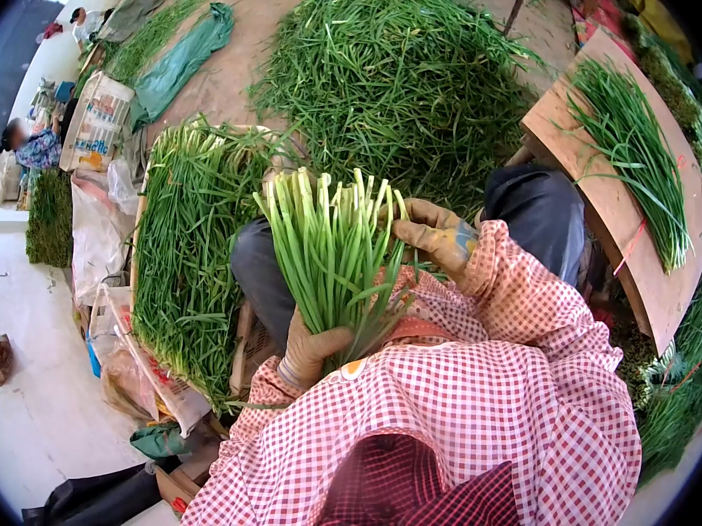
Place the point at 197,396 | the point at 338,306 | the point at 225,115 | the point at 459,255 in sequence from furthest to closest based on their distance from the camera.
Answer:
the point at 225,115 > the point at 197,396 > the point at 338,306 > the point at 459,255

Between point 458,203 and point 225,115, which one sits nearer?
point 458,203

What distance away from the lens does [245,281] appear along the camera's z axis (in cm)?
40.0

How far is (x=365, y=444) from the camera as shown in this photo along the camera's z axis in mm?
169

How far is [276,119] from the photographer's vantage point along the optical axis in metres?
0.866

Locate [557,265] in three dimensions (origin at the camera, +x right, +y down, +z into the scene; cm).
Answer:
(27.9, 0.5, 28.4)

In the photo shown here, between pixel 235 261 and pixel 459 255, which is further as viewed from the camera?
pixel 235 261

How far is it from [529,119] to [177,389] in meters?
1.175

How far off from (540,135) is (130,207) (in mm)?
1461

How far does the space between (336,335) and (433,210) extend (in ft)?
0.596

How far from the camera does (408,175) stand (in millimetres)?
731

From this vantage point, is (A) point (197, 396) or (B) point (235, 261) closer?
(B) point (235, 261)

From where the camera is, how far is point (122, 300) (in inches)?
29.66

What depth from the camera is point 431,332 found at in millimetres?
292

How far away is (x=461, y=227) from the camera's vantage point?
0.275 m

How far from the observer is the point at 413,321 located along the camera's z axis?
1.006ft

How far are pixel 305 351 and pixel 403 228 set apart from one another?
18.1 centimetres

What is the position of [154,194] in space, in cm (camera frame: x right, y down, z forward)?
(-50.0, -17.2, 53.6)

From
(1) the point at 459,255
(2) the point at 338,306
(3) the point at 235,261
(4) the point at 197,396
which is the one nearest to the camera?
(1) the point at 459,255

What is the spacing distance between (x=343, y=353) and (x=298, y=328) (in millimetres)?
66

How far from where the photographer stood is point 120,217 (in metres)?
0.966

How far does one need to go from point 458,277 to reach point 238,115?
1.059 metres

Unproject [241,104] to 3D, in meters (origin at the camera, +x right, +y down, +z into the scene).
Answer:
(-0.450, -0.662, 0.912)
